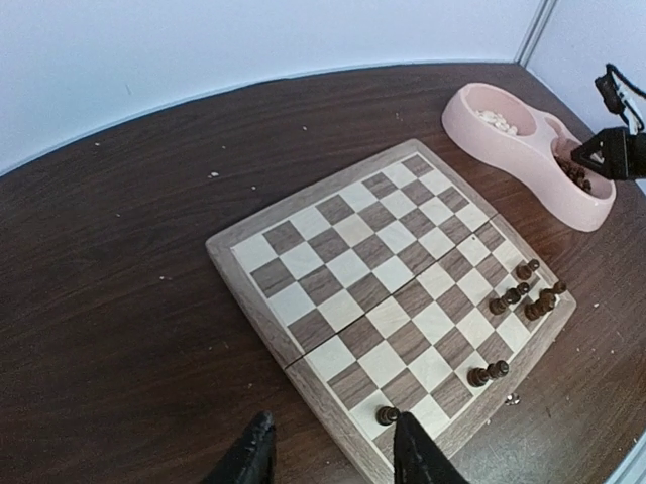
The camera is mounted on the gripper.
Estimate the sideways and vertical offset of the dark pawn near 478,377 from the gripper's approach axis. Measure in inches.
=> Right by 4.7 inches, then down by 4.5 inches
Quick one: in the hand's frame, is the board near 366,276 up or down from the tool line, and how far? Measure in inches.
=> Down by 2.4 inches
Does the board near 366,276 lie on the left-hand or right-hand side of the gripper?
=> Right
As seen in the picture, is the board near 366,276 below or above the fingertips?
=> Above
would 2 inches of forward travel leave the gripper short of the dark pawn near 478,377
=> Yes
